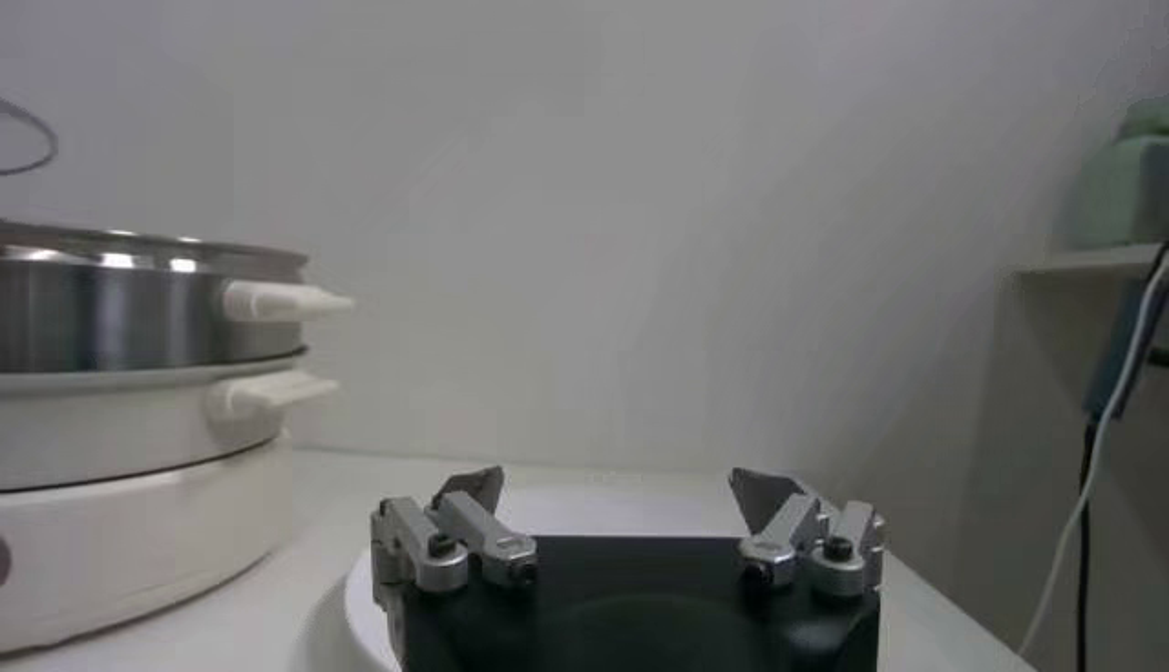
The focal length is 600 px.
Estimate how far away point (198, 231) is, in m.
0.699
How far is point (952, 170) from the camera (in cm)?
72.4
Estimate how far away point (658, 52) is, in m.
0.690
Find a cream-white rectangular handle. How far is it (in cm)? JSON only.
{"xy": [258, 302], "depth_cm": 35.7}
